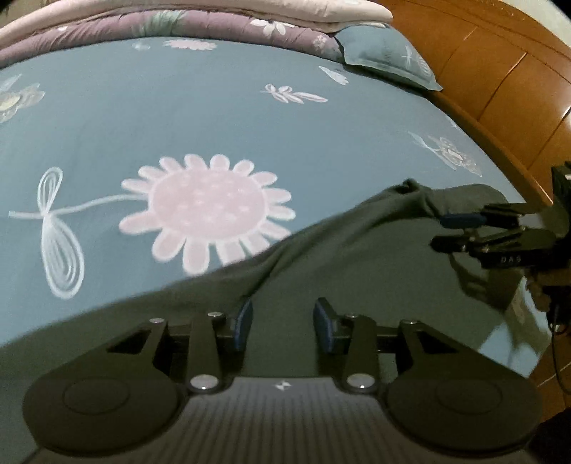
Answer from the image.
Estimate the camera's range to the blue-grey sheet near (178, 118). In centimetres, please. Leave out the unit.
27.9
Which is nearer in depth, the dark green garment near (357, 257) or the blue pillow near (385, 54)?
dark green garment
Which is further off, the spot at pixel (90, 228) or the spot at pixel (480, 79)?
spot at pixel (480, 79)
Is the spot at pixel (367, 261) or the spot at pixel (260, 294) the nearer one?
spot at pixel (260, 294)
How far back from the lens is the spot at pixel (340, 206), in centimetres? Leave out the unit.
25.0
